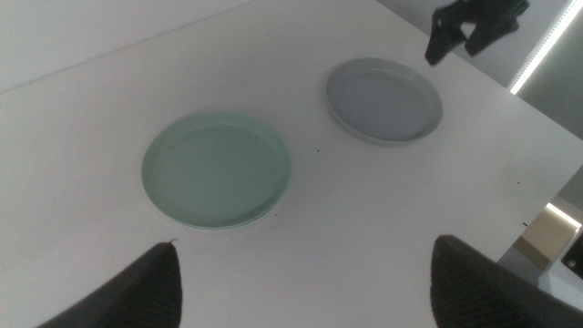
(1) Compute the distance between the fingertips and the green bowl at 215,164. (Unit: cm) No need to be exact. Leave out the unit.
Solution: 44
